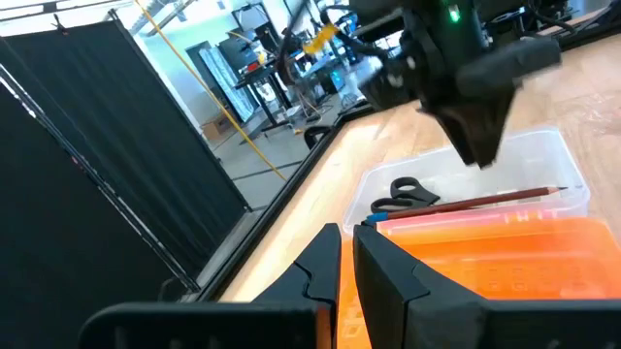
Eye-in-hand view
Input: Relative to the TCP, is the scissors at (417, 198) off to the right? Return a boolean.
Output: true
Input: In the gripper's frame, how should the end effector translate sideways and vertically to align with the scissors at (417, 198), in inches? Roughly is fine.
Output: The gripper should go 4 inches to the right and 4 inches down.
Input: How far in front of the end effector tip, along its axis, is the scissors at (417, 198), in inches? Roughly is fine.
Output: 9 inches more.
